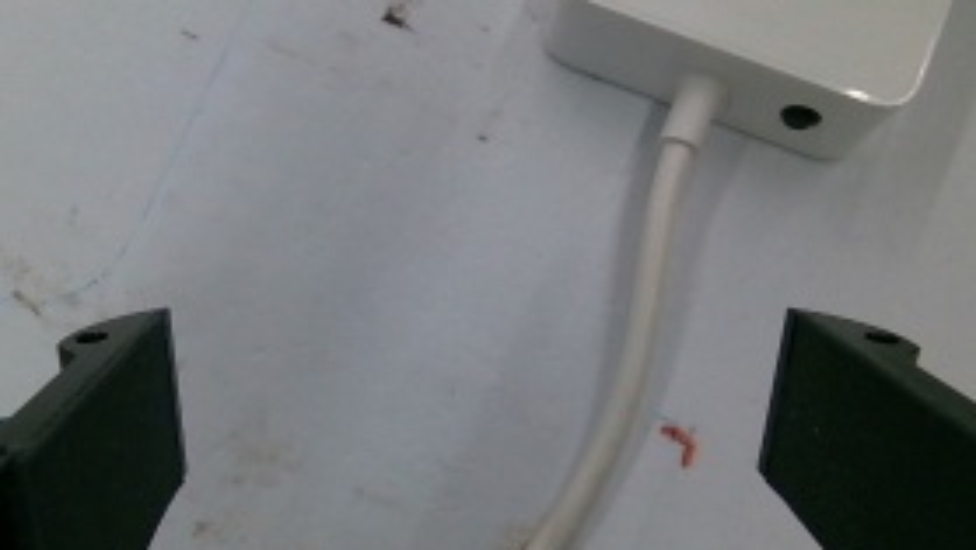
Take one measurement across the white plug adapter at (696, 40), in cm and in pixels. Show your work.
True span ≈ 8.8 cm
Endpoints: (547, 40), (935, 40)
Span in pixels = 935 - 547 = 388 px
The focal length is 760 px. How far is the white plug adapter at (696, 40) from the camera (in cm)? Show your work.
Depth = focal length * true span / span in pixels = 760 * 8.8 / 388 = 17.2 cm
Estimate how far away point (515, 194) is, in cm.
20.0
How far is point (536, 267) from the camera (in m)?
0.197
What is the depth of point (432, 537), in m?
0.187
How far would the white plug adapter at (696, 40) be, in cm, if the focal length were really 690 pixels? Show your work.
Depth = focal length * true span / span in pixels = 690 * 8.8 / 388 = 15.6 cm
